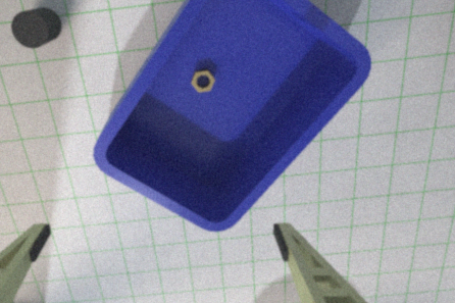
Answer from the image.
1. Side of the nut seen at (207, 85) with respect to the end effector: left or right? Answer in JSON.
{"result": "right"}
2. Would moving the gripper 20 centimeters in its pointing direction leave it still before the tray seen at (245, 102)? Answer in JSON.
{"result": false}
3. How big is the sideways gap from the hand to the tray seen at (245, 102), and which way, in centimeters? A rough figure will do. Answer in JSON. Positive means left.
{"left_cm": -5}
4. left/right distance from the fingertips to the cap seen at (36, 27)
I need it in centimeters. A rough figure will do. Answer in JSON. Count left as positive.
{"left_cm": 7}
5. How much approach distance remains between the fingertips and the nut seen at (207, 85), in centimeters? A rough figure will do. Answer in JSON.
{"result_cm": 9}
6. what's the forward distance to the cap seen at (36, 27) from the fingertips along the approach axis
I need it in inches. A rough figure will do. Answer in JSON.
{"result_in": 3}
